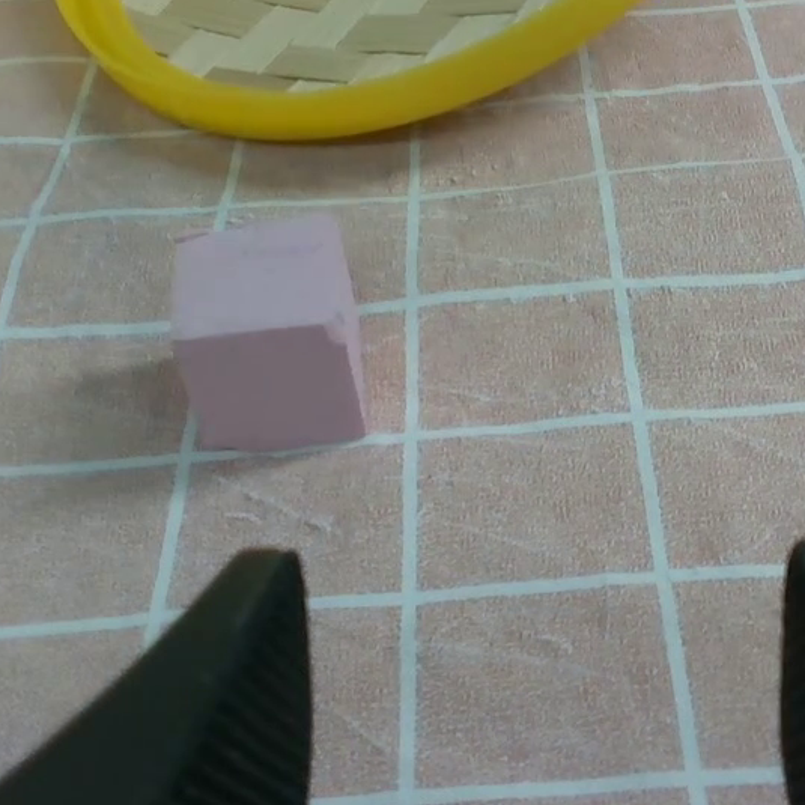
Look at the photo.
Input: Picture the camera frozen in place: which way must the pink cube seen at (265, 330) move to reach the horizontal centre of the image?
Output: Right
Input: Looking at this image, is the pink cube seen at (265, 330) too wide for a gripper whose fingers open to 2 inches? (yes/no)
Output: No
